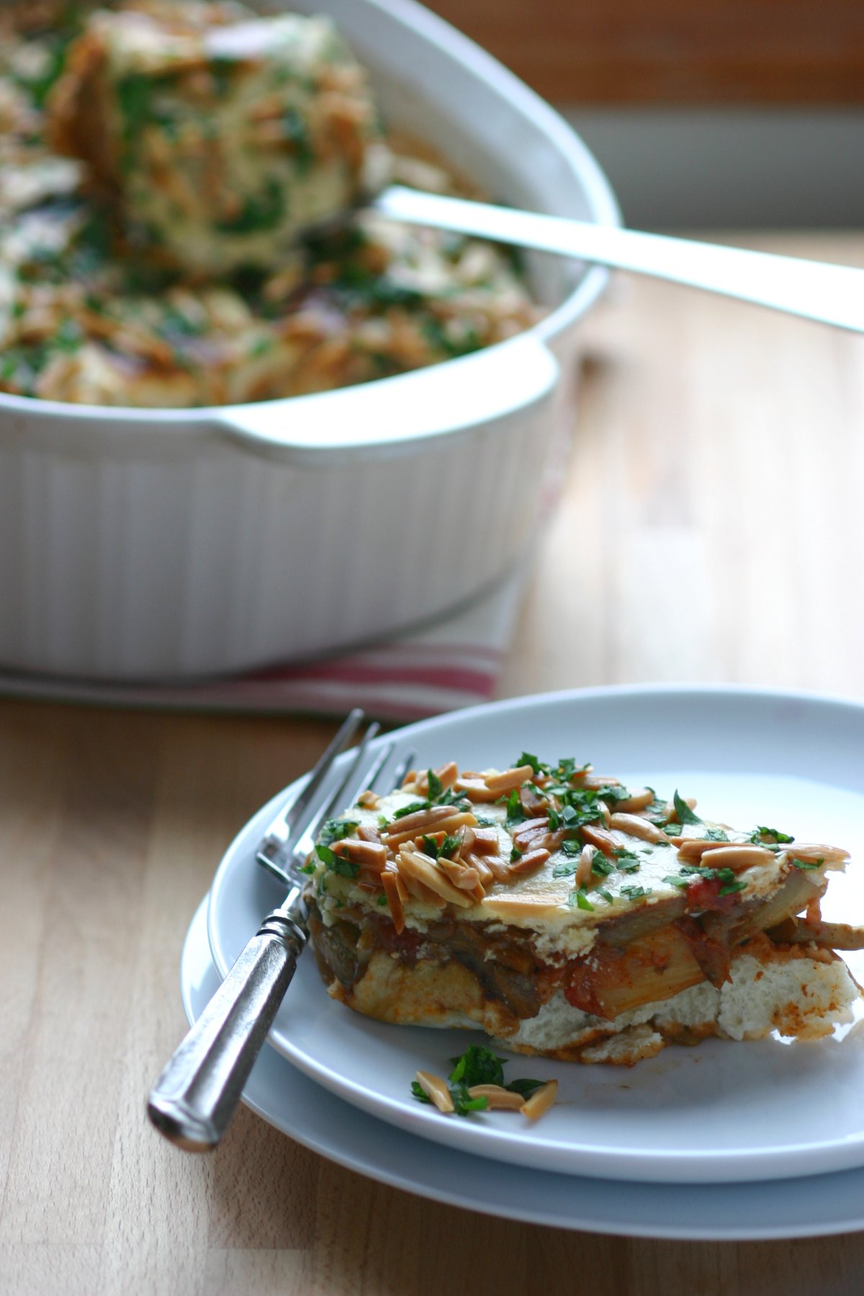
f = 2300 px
### how wide would u say the fork tine @ column 304, row 797 is
4 mm

### Can u tell how long the toasted slivered almond @ column 426, row 824 is
[a] 46 mm [b] 22 mm [c] 10 mm
b

### I'm wondering how far the silver fork @ column 261, row 963 is from the toasted slivered almond @ column 426, row 824.
[a] 94 mm [b] 31 mm [c] 18 mm [d] 54 mm
d

### How far from the camera would you say the casserole dish handle @ column 400, row 406 is?
[a] 697 mm [b] 320 mm
a

### If you stretched a string from the fork tine @ column 304, row 797 straight to the casserole dish handle @ column 400, row 406, how long would it be?
[a] 140 mm [b] 655 mm [c] 303 mm
a

